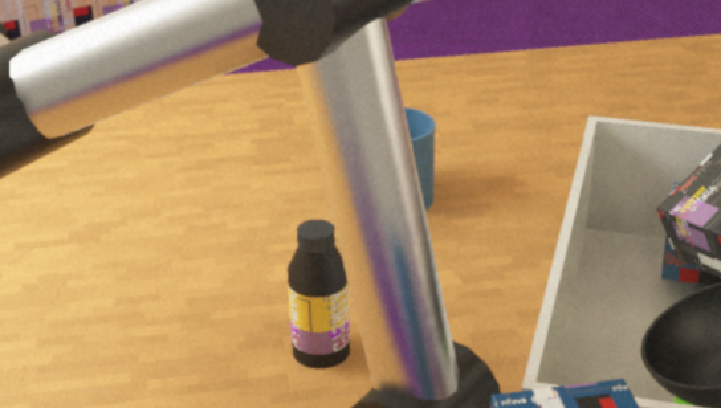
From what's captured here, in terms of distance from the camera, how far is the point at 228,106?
1.402 metres

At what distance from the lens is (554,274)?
2.889 ft

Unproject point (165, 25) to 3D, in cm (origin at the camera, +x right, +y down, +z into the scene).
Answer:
(-10.8, -9.9, 66.8)

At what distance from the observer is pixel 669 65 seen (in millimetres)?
1478

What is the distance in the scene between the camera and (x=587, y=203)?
1.118m

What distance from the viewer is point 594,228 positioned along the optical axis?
115.0cm

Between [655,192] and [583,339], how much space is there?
18.8 centimetres

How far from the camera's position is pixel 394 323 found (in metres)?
0.716

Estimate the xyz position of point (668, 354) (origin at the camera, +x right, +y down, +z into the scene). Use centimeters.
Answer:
(22.2, 10.8, 85.7)

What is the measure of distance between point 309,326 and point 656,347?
0.275 m

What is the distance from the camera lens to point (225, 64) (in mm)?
676

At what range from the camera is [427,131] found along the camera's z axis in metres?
1.193

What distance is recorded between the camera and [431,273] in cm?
71.8

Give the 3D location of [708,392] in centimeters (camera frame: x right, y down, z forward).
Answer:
(22.6, 12.3, 77.1)
